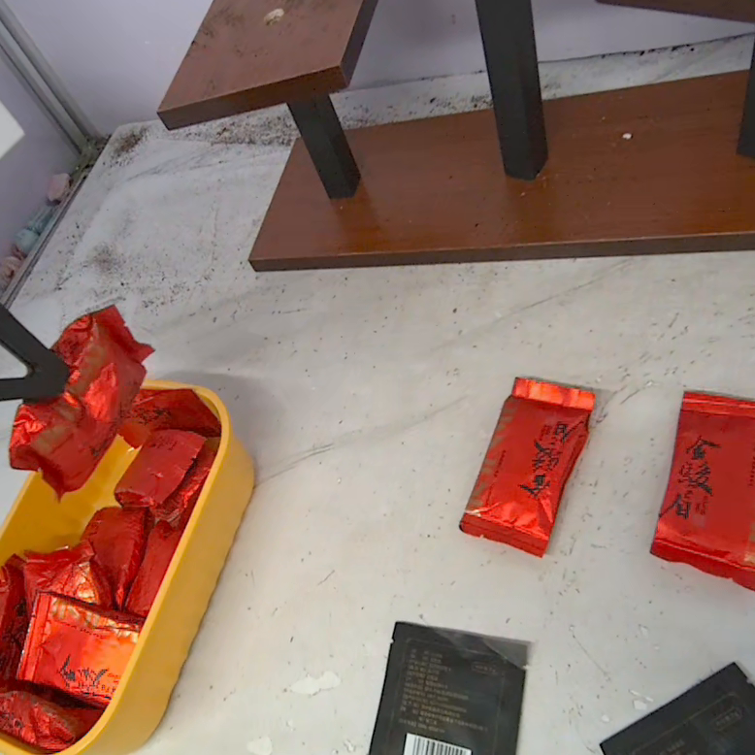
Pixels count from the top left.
Splitting the photo down the middle, which half would be safe to throw away if the part of the yellow box near (163, 643) is needed, left or right?
[A] right [B] left
Answer: A
Which half of a mirrored copy of this photo contains the red tea bag near (539, 437), left or right?
[A] right [B] left
Answer: B
